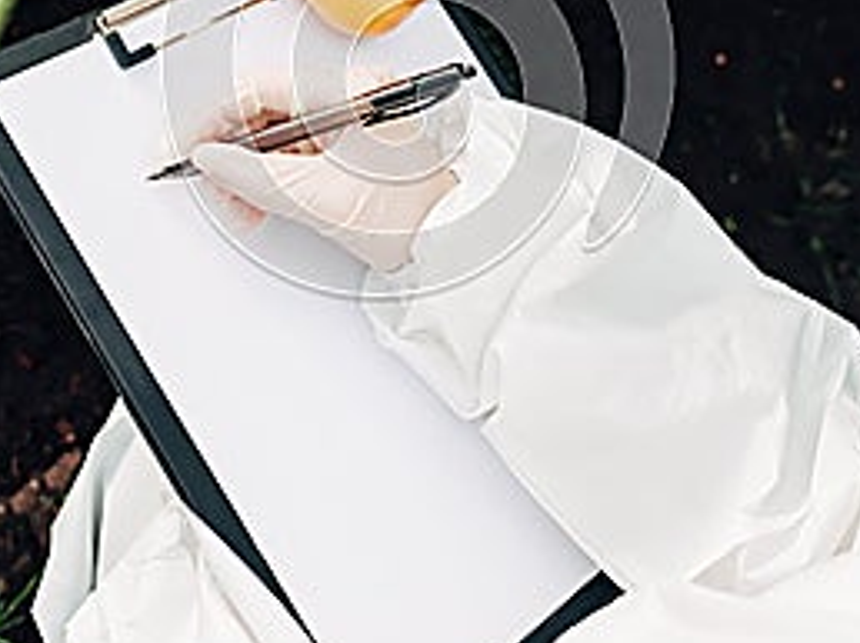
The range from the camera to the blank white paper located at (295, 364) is 117.5 centimeters.
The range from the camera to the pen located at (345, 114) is 117.9 centimeters.
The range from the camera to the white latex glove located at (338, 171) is 117.4 centimeters.
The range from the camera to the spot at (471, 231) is 120.7 centimeters.
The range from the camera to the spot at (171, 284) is 117.3 centimeters.
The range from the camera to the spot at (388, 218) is 118.0 centimeters.
